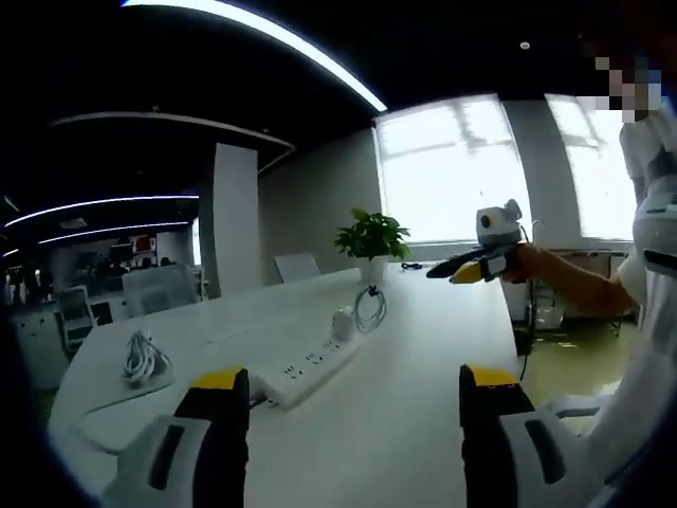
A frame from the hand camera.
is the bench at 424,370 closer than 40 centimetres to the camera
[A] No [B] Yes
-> [B] Yes
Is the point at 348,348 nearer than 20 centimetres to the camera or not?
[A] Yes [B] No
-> [B] No
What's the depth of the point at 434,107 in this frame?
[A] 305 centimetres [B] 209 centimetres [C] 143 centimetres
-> [B] 209 centimetres
